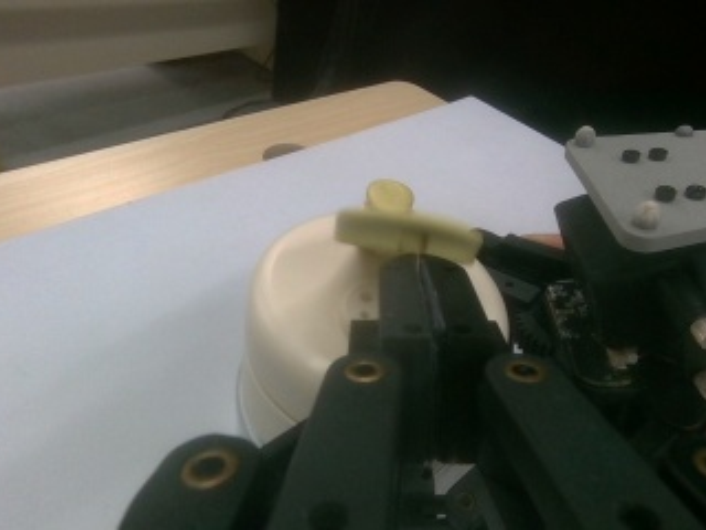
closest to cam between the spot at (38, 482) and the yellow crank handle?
the yellow crank handle

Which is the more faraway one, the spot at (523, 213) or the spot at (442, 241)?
the spot at (523, 213)

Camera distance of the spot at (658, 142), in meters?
0.132 metres

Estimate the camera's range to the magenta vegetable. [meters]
The camera can't see the magenta vegetable from here.

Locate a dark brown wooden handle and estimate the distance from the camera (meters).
I don't see the dark brown wooden handle anywhere in the frame.

